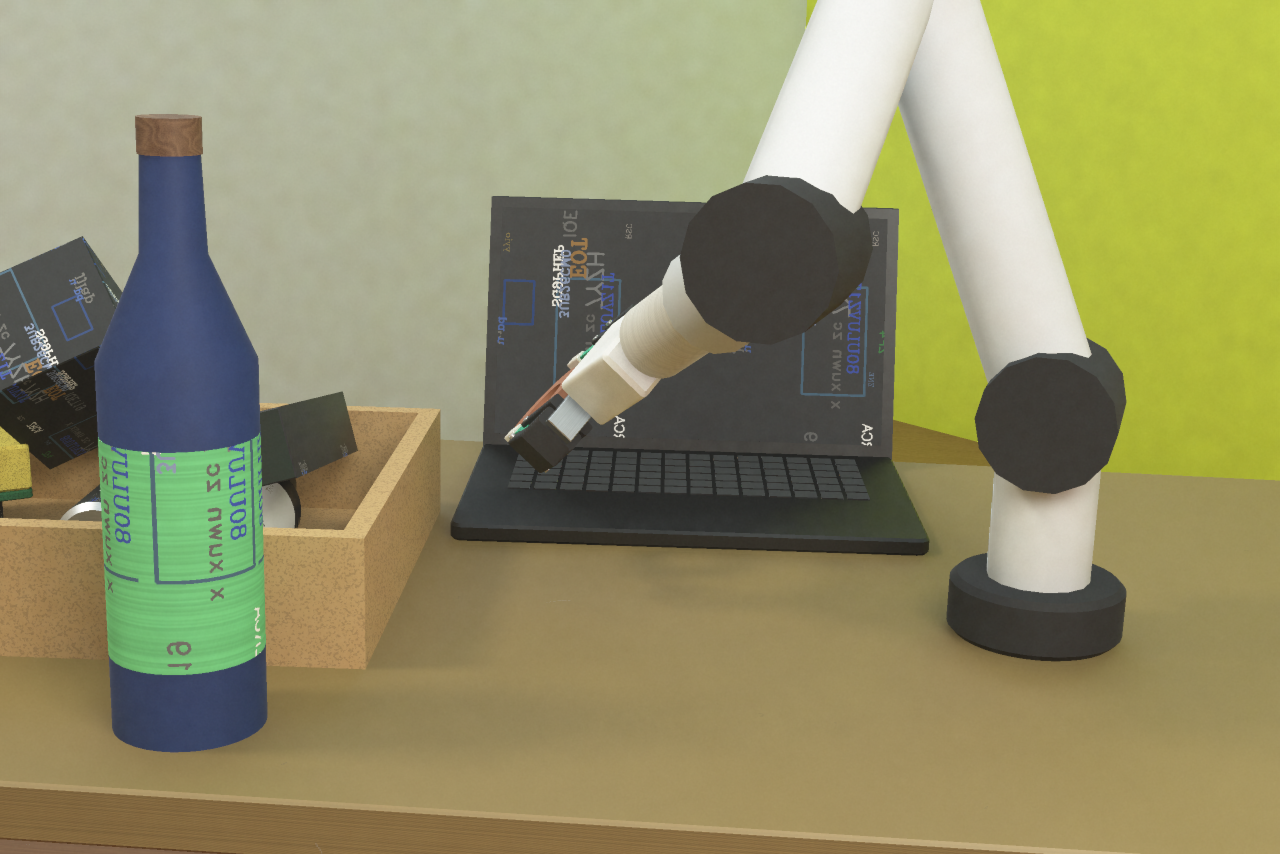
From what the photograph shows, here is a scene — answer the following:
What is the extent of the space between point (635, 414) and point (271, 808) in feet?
2.075

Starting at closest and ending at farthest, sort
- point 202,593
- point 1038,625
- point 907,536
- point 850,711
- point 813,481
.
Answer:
1. point 202,593
2. point 850,711
3. point 1038,625
4. point 907,536
5. point 813,481

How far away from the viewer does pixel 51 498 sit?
1223 mm

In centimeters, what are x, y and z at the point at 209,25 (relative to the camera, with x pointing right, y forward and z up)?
(-90.5, 361.9, 84.4)

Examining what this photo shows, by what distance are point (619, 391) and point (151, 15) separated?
286.2 centimetres

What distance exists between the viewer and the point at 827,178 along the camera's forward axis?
849 mm

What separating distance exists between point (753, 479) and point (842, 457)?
0.350 feet

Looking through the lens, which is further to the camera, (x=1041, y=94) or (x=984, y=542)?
(x=1041, y=94)

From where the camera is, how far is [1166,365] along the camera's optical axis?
4046mm

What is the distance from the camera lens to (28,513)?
1188 mm

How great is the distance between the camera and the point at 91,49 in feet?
11.367

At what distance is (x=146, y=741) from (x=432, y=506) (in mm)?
381

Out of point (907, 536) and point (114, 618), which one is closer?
point (114, 618)

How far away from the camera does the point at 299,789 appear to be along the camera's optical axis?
79.8cm

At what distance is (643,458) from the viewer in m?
1.340

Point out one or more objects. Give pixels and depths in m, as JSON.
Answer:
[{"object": "laptop", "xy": [702, 427], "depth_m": 1.369}]

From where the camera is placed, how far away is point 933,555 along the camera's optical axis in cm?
116.5

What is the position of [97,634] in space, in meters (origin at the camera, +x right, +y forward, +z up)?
(-0.296, 0.940, -0.113)
